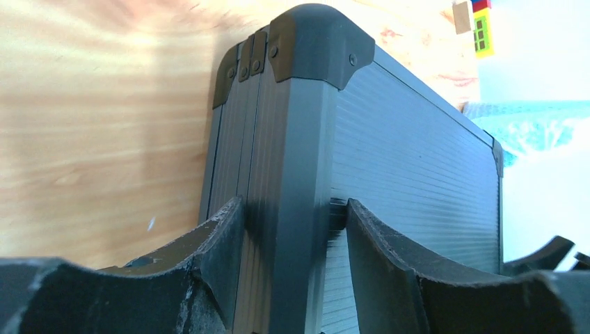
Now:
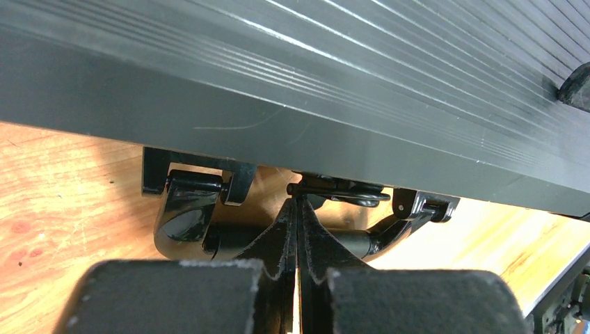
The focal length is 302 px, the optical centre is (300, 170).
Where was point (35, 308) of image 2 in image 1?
out of view
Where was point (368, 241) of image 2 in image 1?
out of view
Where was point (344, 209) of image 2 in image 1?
out of view
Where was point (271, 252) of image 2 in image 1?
on the gripper
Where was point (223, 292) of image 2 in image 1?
on the gripper
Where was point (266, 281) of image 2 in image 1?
on the gripper
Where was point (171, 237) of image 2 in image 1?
out of view
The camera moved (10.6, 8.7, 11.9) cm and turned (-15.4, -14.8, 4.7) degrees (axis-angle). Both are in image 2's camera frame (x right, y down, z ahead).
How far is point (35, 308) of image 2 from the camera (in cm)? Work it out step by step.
Match in image 1: out of view, so can't triangulate
Depth by eye ≈ 12.0 cm
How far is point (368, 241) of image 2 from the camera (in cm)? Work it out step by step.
Match in image 1: out of view, so can't triangulate
Depth by eye ≈ 16.5 cm
